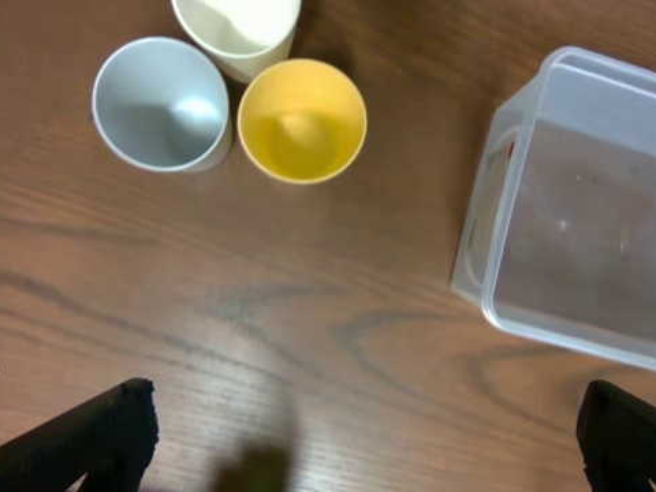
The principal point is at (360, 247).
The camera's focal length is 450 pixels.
Question: Could you estimate how far the yellow cup is from the gripper's fingertips in each direction? Please give signed x, y, z in cm, where the axes are x forward, y left, z up.
Answer: (24.5, 4.5, 13.2)

